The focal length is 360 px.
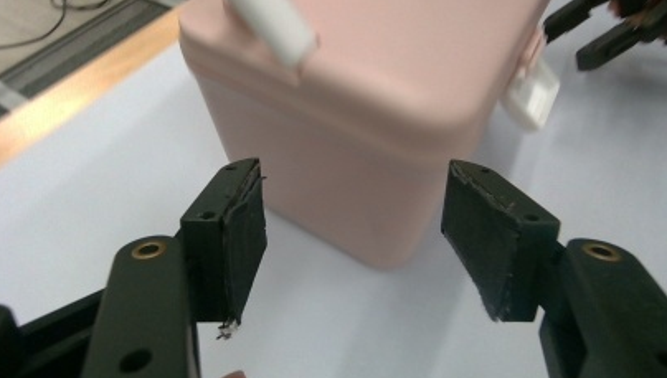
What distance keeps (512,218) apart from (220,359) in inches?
8.10

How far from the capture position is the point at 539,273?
3.08 inches

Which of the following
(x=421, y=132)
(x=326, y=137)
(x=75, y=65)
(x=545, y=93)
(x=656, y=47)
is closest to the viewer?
(x=421, y=132)

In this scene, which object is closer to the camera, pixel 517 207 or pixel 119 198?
pixel 517 207

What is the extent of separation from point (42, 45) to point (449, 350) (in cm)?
183.1

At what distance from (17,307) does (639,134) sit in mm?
526

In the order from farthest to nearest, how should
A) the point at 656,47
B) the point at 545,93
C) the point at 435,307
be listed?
the point at 656,47 > the point at 435,307 > the point at 545,93

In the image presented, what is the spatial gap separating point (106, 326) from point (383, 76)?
0.407ft

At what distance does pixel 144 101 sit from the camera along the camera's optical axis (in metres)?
0.349

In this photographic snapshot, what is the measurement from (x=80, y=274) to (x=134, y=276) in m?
0.237

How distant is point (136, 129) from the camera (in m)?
0.327

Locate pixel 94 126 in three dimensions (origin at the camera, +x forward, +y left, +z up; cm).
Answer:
(33.0, 22.1, 5.8)

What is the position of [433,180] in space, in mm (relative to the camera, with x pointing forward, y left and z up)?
(166, -46, 4)

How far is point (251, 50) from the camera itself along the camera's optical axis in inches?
6.19

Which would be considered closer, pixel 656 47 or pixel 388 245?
pixel 388 245

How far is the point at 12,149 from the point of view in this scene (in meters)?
0.339

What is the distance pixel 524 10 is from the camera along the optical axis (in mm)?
178

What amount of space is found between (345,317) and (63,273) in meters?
0.201

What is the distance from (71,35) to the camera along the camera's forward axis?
144.7 centimetres

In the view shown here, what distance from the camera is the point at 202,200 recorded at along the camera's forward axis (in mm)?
83

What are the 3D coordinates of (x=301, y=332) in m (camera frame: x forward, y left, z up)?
(0.230, 0.021, -0.093)

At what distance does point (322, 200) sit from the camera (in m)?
0.218
